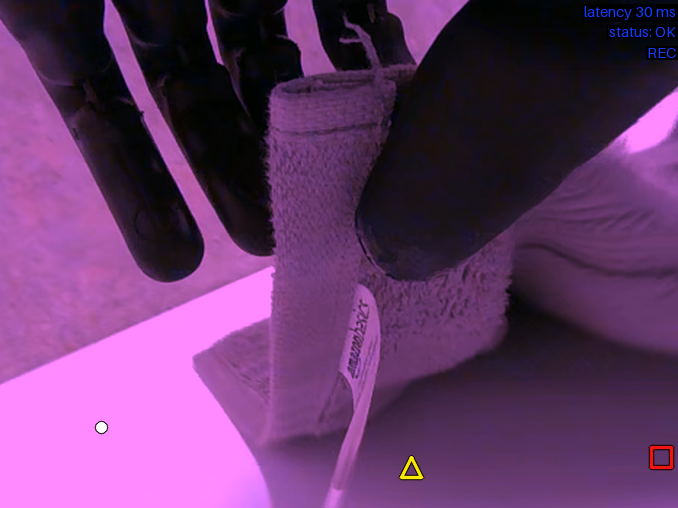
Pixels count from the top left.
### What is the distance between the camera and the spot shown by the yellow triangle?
Measured from the camera, the spot shown by the yellow triangle is 24.8 centimetres away.

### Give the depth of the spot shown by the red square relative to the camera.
The camera is separated from the spot shown by the red square by 21.2 centimetres.

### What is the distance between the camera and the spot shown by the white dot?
The spot shown by the white dot sits 39.1 centimetres from the camera.

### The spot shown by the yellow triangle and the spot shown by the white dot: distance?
The 3D distance between the spot shown by the yellow triangle and the spot shown by the white dot comes to 24.5 centimetres.

